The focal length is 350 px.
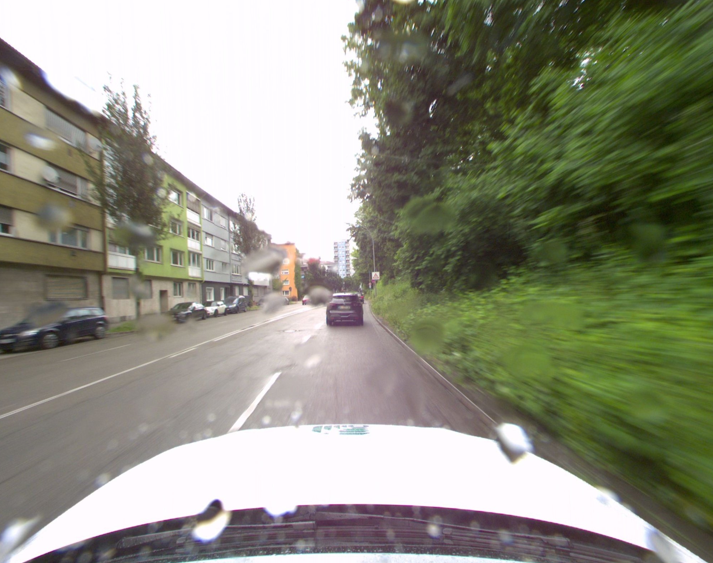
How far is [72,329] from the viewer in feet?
43.2

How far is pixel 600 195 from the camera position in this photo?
6.13m

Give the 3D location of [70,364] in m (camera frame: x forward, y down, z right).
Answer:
(7.96, 1.98, -6.96)

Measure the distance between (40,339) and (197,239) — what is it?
1047 inches

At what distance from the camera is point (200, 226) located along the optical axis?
120 ft

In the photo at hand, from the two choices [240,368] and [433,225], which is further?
[433,225]

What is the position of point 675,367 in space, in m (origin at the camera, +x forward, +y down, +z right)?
(2.44, 0.57, 2.12)

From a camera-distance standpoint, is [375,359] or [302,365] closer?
[302,365]

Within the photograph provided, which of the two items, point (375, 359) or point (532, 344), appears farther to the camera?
point (375, 359)

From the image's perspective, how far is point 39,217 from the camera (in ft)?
54.7

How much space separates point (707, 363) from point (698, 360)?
0.34m

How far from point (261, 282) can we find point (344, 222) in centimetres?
2687

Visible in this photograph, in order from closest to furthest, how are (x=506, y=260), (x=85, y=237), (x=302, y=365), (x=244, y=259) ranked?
(x=302, y=365), (x=506, y=260), (x=85, y=237), (x=244, y=259)

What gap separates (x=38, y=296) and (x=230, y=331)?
36.5 feet

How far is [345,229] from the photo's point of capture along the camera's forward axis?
42.6 m

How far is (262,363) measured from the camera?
7.43m

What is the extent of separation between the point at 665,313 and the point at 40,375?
1020 centimetres

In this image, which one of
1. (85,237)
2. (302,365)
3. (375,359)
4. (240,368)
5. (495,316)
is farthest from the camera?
(85,237)

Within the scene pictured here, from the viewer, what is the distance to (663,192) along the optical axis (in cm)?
493

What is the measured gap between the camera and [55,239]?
18199mm

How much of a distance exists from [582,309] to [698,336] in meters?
2.00

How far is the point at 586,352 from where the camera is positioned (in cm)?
355

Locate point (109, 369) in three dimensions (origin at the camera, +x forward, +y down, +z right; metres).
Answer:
(6.99, 1.84, -5.25)
